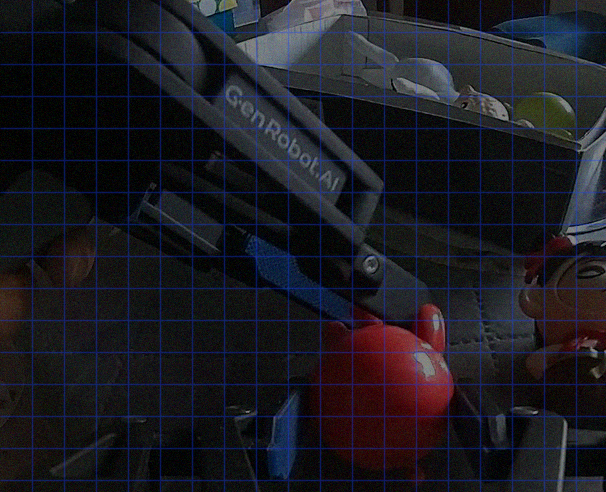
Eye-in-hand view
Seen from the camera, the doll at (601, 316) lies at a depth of 145 millimetres.
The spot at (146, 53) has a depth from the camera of 79 millimetres.
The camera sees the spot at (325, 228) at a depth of 107 millimetres.
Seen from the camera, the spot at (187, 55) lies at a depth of 84 millimetres.
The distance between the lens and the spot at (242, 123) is 92 millimetres.
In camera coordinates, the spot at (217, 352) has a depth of 212 millimetres.
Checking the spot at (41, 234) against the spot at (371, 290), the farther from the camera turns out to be the spot at (371, 290).
